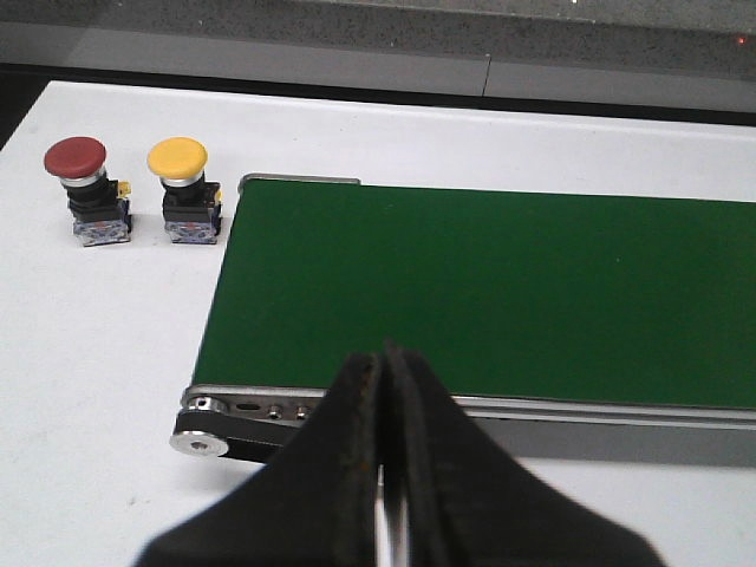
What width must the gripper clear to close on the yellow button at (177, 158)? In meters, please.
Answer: About 0.04 m.
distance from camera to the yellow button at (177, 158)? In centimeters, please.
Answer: About 38 cm.
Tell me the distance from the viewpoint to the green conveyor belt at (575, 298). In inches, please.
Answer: About 13 in.
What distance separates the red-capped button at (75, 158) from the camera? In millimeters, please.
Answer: About 377 mm.
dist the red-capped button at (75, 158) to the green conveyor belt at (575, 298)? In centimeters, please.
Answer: About 32 cm.
